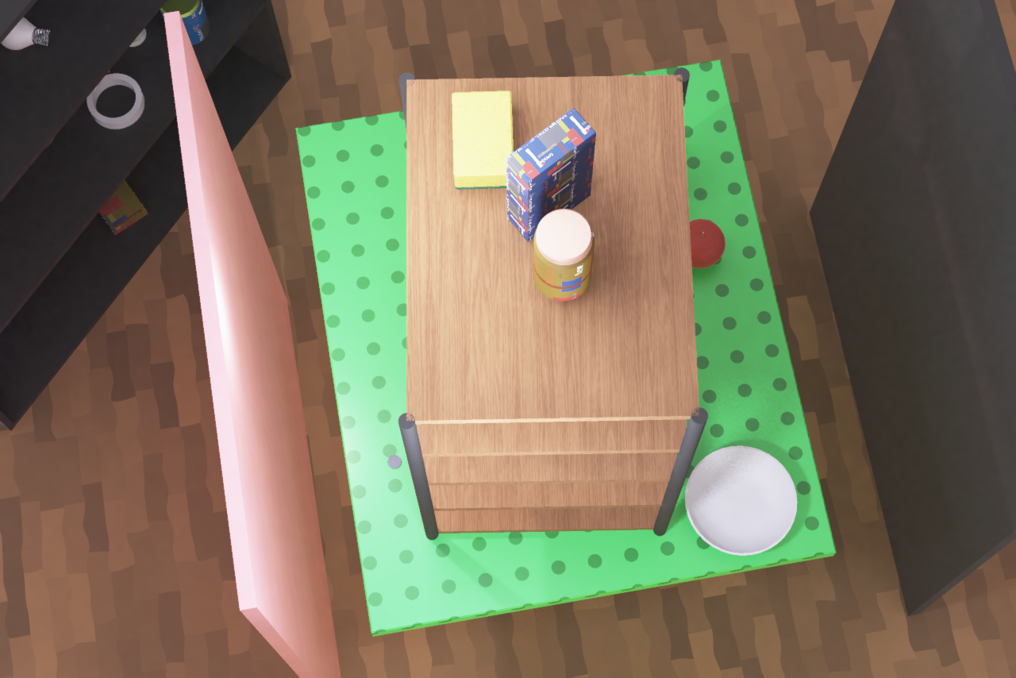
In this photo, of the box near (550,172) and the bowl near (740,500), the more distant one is the bowl.
